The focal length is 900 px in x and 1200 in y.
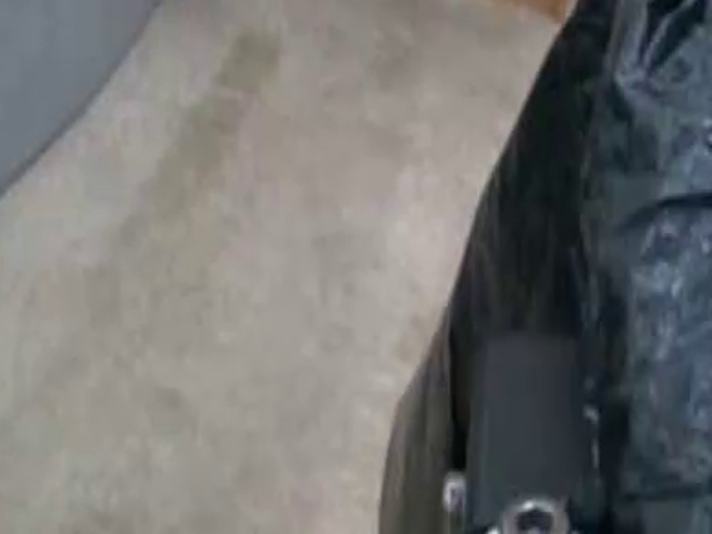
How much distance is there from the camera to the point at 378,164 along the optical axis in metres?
0.817

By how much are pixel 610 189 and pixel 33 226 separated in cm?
65.9

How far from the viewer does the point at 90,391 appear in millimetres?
620

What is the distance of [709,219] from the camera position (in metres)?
0.100

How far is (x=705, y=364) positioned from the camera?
9.3cm

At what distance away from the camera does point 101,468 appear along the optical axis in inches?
22.93

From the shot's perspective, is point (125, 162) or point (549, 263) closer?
point (549, 263)

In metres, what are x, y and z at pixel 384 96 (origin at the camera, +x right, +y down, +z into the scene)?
(0.032, -0.124, 0.889)

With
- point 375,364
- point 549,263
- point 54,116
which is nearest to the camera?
point 549,263

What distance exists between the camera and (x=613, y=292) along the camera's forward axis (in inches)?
4.03

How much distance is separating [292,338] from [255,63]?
29.4cm

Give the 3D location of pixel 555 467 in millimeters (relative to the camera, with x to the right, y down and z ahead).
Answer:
(23, 17, 99)

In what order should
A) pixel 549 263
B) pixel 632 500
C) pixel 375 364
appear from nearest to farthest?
pixel 632 500 < pixel 549 263 < pixel 375 364

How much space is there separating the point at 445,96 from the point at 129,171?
0.307m

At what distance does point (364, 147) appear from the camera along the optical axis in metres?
0.831

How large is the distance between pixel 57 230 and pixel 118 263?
0.051 metres

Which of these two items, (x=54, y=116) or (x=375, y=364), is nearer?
(x=375, y=364)

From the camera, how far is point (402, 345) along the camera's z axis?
2.211ft

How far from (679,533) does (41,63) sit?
71.5 cm

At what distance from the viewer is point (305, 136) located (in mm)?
828

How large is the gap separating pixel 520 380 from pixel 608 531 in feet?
0.066

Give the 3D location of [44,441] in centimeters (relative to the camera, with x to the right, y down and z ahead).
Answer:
(-18.4, 8.0, 59.1)
